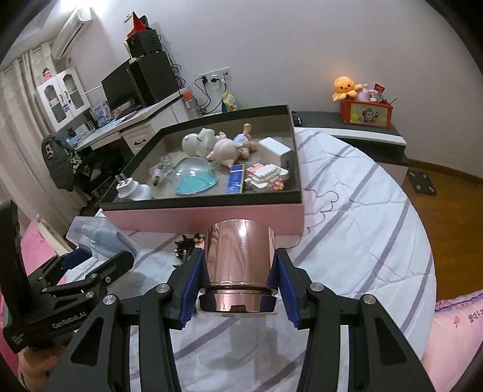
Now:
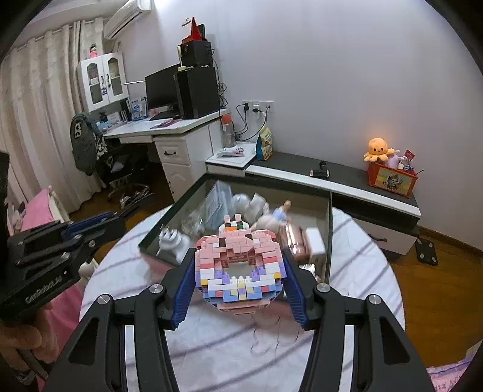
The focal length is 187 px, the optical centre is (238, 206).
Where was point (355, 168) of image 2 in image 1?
[327, 112]
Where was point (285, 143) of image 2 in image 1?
[251, 104]
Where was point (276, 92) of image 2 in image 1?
[230, 57]
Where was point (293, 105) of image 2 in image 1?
[250, 66]
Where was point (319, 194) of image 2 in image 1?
[279, 112]
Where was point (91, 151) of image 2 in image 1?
[66, 167]
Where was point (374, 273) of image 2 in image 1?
[361, 172]
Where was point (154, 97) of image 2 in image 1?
[115, 98]
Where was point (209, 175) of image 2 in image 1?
[166, 131]
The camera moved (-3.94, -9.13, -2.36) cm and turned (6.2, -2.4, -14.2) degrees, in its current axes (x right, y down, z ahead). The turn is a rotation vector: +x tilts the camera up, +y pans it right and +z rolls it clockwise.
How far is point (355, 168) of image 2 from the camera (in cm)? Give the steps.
Match in image 1: (327, 112)
Lens distortion: too large to triangulate
Depth by eye ≈ 110.7 cm
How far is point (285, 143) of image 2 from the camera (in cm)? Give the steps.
Match in image 1: (251, 104)
Lens distortion: too large to triangulate
Depth by eye ≈ 130.4 cm
